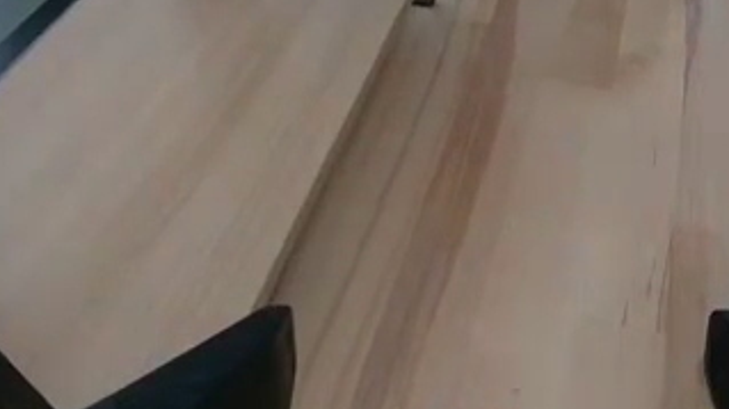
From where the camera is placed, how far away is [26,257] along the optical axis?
358mm

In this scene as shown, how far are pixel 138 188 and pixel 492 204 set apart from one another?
0.188 metres

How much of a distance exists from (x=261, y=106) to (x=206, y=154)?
4.4cm

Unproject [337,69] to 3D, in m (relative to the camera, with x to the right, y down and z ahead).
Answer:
(-0.014, -0.077, 0.433)

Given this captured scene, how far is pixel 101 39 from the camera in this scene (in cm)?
46.3

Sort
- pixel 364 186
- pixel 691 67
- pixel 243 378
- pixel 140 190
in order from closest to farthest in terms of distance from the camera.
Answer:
pixel 243 378, pixel 140 190, pixel 364 186, pixel 691 67

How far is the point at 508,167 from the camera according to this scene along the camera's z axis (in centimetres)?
43.8

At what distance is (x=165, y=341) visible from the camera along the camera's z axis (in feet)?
1.060

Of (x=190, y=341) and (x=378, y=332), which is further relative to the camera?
(x=378, y=332)

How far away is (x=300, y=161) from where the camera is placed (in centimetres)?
38.8

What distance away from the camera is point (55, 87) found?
0.436 meters

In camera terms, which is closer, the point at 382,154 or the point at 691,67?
the point at 382,154

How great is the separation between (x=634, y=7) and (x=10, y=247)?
43.9 centimetres

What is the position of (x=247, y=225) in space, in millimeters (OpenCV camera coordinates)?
(-54, 10, 362)

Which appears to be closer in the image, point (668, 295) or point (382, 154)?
point (668, 295)

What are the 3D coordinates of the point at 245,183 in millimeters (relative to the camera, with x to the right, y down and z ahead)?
(-58, -10, 379)

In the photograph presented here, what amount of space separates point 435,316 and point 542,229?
8.3 cm

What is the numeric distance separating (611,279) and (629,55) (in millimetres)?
195

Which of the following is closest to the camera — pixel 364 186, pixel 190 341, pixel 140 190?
pixel 190 341

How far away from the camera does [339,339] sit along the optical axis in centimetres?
36.9

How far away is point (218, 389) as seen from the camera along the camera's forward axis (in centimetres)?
7.8

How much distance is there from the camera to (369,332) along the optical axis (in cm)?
37.0

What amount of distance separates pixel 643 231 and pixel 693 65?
0.162 m
